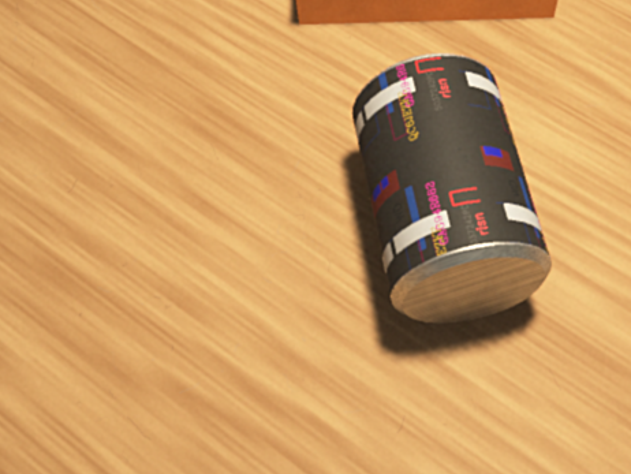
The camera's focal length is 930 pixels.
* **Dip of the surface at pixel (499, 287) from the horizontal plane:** 90°
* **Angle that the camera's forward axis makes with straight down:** 28°
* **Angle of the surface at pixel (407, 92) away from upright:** 70°
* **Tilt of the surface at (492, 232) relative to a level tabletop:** 12°
